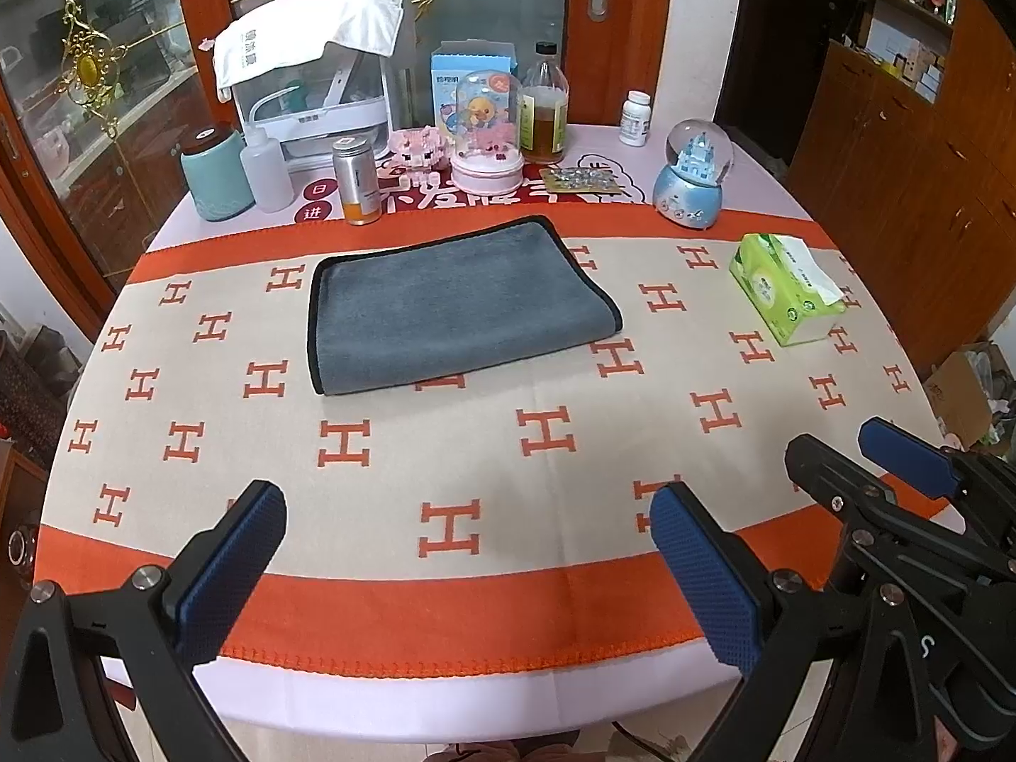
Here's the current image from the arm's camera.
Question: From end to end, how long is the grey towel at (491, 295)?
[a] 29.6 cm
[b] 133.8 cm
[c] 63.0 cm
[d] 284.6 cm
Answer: a

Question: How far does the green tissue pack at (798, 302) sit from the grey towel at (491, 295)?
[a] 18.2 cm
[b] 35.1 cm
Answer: b

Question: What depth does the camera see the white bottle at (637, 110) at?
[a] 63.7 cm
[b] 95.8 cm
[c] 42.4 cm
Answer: a

